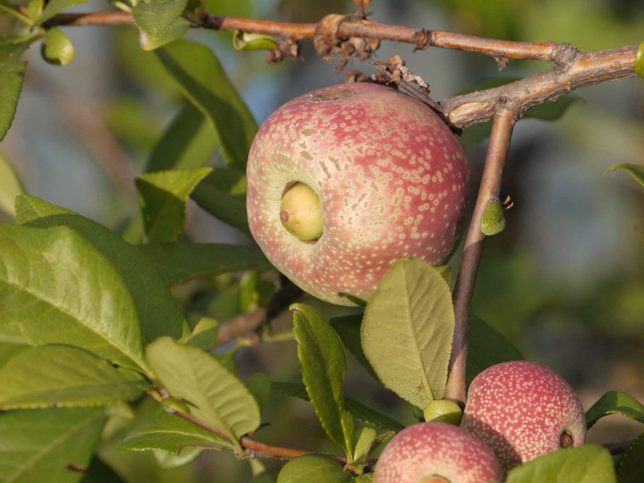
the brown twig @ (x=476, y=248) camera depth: 22cm.
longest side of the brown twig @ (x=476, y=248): 7cm.
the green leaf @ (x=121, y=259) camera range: 23cm.
